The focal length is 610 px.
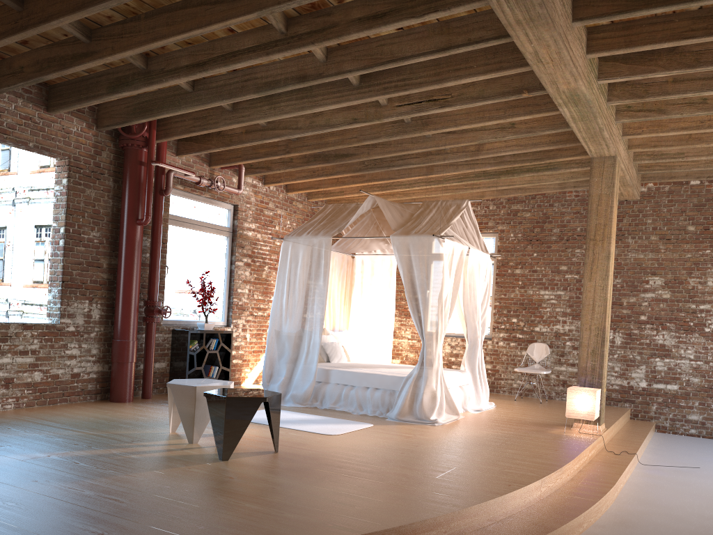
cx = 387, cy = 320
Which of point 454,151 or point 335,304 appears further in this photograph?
point 335,304

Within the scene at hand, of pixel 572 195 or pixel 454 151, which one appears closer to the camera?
pixel 454 151

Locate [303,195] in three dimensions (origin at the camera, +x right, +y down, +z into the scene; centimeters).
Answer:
(-143, -213, 1047)

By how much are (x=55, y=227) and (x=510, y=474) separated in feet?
18.0

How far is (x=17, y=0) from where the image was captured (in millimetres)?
4628

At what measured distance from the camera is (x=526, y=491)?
4433 mm

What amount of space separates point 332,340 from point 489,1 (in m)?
5.58

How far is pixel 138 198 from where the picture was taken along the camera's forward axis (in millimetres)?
7109

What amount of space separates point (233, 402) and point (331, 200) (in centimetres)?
695

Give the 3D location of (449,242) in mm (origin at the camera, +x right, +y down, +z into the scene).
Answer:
(716, -907, 7090)

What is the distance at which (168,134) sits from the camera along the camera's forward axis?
7.22 m

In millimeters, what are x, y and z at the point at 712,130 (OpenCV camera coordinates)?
(3542, -2072, 6698)

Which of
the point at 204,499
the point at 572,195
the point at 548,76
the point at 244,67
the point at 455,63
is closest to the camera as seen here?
the point at 204,499

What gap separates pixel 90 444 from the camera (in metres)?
4.96

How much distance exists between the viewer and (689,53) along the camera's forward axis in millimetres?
5199

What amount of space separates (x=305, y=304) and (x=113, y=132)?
299 cm

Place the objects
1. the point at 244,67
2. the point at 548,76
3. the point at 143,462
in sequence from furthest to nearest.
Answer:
the point at 244,67
the point at 548,76
the point at 143,462

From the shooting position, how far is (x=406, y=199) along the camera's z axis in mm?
10995

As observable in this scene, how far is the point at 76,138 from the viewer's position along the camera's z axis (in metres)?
6.72

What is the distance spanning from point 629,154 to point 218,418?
6020mm

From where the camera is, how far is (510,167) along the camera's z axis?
29.2ft

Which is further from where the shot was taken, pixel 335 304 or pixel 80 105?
pixel 335 304

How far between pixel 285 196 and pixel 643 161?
5.39 m
